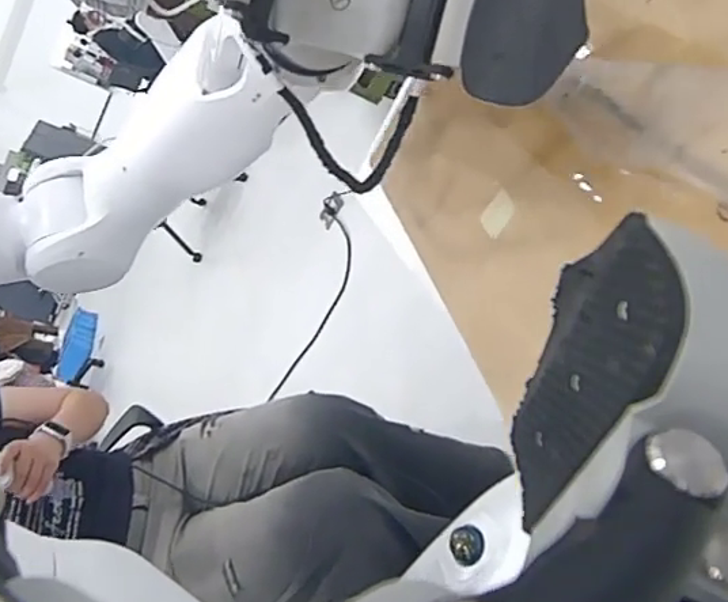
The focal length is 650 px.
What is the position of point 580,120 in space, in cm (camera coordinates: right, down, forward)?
(9.1, -7.6, 28.5)

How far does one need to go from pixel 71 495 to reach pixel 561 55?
3.586 ft

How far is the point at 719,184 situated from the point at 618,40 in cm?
8.8

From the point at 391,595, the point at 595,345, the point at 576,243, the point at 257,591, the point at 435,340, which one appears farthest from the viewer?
the point at 435,340

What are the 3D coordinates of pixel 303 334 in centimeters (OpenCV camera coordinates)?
(-22.5, 12.4, 229.4)

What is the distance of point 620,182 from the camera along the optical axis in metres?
0.26

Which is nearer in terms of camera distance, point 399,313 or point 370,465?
point 370,465

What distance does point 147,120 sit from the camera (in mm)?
481

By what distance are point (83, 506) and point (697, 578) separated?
1.16m

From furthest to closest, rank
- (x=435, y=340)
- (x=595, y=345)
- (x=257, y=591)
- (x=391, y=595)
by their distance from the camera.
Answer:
(x=435, y=340)
(x=257, y=591)
(x=595, y=345)
(x=391, y=595)

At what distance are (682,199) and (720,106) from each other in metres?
0.03

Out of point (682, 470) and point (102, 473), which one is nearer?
point (682, 470)

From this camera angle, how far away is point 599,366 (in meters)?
0.09

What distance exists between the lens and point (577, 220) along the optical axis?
0.900 feet

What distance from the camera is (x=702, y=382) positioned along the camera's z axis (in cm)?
8.1

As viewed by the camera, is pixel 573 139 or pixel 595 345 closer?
pixel 595 345

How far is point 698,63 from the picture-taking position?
23.9 cm

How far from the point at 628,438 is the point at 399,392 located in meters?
1.71

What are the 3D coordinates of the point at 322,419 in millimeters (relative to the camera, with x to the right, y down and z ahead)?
(-78, 200, 1127)

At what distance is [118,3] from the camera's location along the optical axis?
2804 millimetres

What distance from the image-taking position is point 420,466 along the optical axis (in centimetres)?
112.6

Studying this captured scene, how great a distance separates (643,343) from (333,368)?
1997 mm

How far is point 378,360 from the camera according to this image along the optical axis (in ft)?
6.17
